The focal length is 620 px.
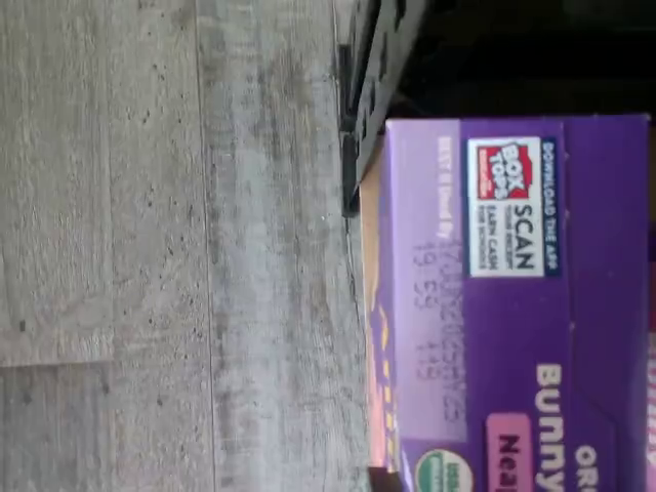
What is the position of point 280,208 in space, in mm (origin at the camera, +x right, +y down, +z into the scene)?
(-35, -30, 386)

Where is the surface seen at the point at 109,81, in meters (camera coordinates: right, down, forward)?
(-0.141, -0.109, 0.386)

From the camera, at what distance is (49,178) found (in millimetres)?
380

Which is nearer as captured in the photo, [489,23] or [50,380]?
[489,23]

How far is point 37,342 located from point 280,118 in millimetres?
200

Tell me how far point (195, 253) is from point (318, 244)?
76 millimetres

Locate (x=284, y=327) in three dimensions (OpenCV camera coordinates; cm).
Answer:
(-3.2, 4.3, 38.0)

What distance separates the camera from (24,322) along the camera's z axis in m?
0.372

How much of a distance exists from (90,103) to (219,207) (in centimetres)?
10.2

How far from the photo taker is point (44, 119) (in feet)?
1.255

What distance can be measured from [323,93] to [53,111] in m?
0.167

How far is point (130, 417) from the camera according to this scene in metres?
0.371

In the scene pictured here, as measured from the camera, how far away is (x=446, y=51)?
0.749 ft

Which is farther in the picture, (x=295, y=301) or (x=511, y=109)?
(x=295, y=301)

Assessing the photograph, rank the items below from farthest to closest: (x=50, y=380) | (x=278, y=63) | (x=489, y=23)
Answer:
(x=278, y=63), (x=50, y=380), (x=489, y=23)

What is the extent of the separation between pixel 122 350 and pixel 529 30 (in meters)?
0.282

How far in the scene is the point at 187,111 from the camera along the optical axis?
0.388m

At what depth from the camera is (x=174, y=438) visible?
0.371m

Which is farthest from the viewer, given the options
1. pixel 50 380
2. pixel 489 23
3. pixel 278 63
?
pixel 278 63

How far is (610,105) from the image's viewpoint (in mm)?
275

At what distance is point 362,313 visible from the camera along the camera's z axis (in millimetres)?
384

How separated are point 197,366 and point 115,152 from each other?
0.141 metres

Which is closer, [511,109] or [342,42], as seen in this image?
[511,109]
